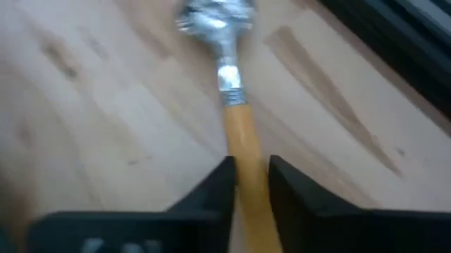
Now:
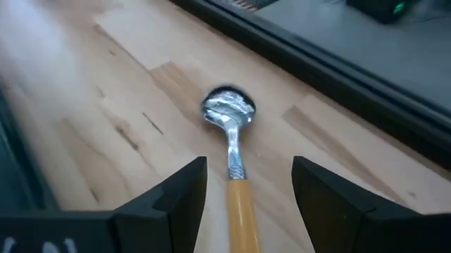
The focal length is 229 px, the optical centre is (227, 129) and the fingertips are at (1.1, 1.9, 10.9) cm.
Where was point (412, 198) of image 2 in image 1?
[400, 157]
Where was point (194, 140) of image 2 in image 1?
[147, 65]
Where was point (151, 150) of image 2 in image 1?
[91, 79]
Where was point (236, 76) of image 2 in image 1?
out of view
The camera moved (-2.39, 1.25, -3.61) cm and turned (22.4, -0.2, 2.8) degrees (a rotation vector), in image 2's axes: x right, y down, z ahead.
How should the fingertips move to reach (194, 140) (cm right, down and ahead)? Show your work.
Same point in image 1: (147, 65)
Lens distortion: small
Corrected for the turn = (147, 65) rotated by (-22.4, 0.2, -2.8) degrees = (149, 160)
Shift in x = 149 - 194 = -45 px
Pixels from centre = 149 - 227 = -78 px
Depth = (focal length × move right - pixels from centre × move ahead) / shift = (229 × (-2.39) - (-78) × (-3.61)) / (-45) = (-547.31 - 281.58) / (-45) = -828.89 / (-45) = 18.4 cm
Right of the camera = (x - centre x) × depth / focal length = (194 - 227) × 18.4 / 229 = -2.7 cm
Down from the camera = (y - centre y) × depth / focal length = (140 - 129) × 18.4 / 229 = 0.9 cm
From the fingertips = (right, down, depth) - fingertips = (-2.7, 0.9, 18.4) - (1.1, 1.9, 10.9) = (-3.8, -1.0, 7.5) cm
Between the fingers? no
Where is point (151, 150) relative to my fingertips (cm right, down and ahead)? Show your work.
Same point in image 1: (91, 79)
Lens distortion: small
Corrected for the turn = (91, 79) rotated by (-22.4, 0.2, -2.8) degrees = (92, 176)
Shift in x = 92 - 151 = -59 px
Pixels from centre = 92 - 227 = -135 px
Depth = (focal length × move right - pixels from centre × move ahead) / shift = (229 × (-2.39) - (-135) × (-3.61)) / (-59) = (-547.31 - 487.35) / (-59) = -1034.66 / (-59) = 17.5 cm
Right of the camera = (x - centre x) × depth / focal length = (151 - 227) × 17.5 / 229 = -5.8 cm
Down from the camera = (y - centre y) × depth / focal length = (150 - 129) × 17.5 / 229 = 1.6 cm
From the fingertips = (right, down, depth) - fingertips = (-5.8, 1.6, 17.5) - (1.1, 1.9, 10.9) = (-6.9, -0.3, 6.6) cm
Between the fingers? no
